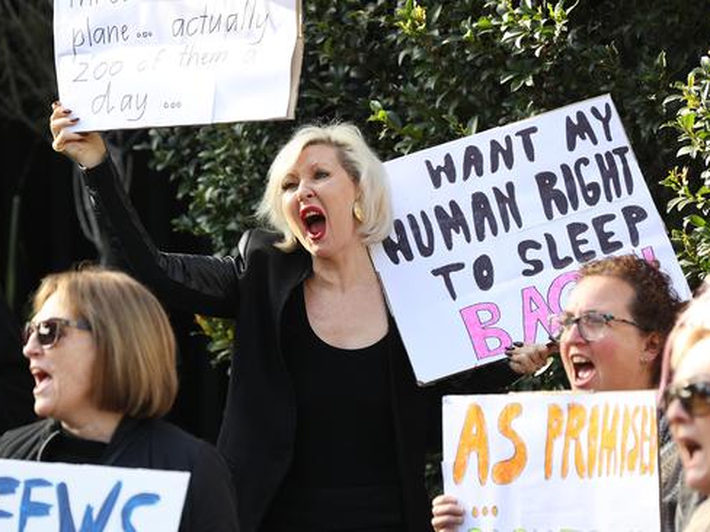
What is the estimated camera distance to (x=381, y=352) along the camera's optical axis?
301 inches

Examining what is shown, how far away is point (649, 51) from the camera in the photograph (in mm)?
9321

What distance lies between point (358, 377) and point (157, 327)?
1190 mm

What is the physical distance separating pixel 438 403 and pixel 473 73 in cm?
166

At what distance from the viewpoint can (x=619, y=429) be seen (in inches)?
254

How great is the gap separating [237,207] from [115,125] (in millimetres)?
2076

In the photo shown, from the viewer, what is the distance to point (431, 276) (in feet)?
26.3

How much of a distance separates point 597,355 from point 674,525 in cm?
50

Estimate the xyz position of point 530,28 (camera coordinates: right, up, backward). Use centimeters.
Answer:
(50, 67, -858)

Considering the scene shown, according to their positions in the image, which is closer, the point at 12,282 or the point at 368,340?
the point at 368,340

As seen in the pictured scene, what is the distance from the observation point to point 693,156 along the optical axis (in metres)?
7.93

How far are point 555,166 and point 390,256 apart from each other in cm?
54

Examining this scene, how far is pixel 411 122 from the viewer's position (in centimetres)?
930

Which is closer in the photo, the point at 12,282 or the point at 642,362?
the point at 642,362

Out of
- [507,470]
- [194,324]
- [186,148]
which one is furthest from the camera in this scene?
[194,324]

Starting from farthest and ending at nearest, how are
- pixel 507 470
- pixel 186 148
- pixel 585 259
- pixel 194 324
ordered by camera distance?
pixel 194 324 > pixel 186 148 > pixel 585 259 > pixel 507 470

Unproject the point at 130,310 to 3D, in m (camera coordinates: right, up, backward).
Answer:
(-0.48, -0.09, -6.40)

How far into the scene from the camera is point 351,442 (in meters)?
7.51

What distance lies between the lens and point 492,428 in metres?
6.77

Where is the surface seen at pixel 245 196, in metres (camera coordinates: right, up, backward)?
(-0.36, 0.22, -9.82)

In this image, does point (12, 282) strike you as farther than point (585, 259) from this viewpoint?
Yes

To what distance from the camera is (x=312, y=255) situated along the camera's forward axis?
26.0 feet

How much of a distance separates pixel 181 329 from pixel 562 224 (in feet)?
17.7
